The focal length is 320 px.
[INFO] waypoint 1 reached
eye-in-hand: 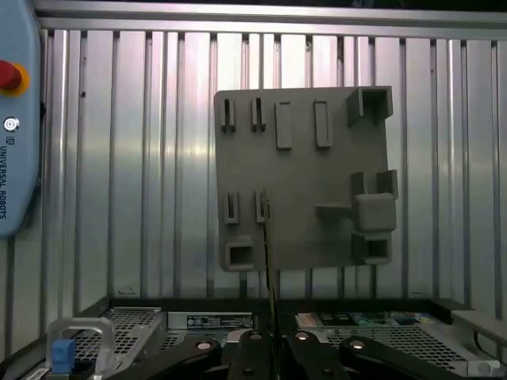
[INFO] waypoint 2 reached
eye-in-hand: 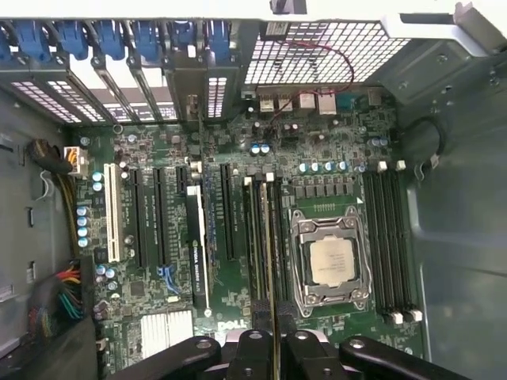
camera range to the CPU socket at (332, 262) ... 30 centimetres
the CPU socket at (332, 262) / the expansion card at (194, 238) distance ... 14 centimetres
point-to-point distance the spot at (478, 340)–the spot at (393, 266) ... 9 centimetres
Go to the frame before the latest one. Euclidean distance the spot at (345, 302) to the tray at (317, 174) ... 15 centimetres
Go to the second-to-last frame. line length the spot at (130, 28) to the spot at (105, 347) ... 36 centimetres
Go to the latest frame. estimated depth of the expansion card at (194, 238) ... 22 centimetres
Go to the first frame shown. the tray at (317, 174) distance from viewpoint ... 37 centimetres
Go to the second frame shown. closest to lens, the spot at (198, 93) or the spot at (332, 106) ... The spot at (198, 93)
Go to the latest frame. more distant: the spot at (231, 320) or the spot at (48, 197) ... The spot at (231, 320)
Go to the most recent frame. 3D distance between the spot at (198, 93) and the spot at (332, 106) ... 13 centimetres
